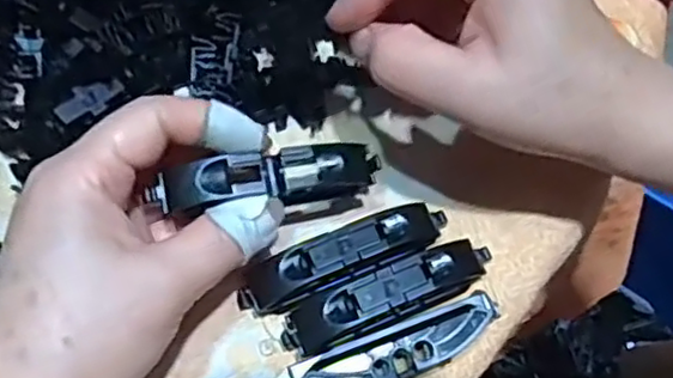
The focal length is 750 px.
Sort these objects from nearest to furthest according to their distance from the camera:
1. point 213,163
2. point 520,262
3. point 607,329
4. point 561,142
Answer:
1. point 561,142
2. point 213,163
3. point 520,262
4. point 607,329

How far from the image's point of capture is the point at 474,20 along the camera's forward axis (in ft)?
0.763

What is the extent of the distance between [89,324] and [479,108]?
131mm

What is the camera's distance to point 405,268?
26.8 centimetres

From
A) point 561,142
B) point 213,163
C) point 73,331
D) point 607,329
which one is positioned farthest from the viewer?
point 607,329

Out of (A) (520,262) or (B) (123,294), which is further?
(A) (520,262)

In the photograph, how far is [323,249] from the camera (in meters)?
0.272

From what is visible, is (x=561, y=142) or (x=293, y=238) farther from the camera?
(x=293, y=238)

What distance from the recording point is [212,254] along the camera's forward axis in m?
0.237

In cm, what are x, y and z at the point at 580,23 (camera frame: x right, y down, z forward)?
(7.5, -5.1, 22.6)

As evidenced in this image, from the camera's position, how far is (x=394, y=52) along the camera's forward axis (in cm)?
23.6

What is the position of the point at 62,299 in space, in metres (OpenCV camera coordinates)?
(-0.075, 0.030, 0.213)

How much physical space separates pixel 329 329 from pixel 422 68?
0.316 feet

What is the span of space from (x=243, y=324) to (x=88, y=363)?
0.246 feet

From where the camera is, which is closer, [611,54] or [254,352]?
[611,54]

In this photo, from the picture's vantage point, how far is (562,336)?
0.968 m

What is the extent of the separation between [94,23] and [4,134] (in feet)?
0.183

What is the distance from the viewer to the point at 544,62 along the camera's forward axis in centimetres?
22.3

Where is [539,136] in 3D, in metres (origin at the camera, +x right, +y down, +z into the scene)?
(0.064, -0.016, 0.234)

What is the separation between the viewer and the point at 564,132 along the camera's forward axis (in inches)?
9.11

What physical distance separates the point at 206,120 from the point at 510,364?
765 millimetres

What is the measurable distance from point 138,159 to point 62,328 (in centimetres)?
5.8

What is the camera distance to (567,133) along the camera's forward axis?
0.760 feet
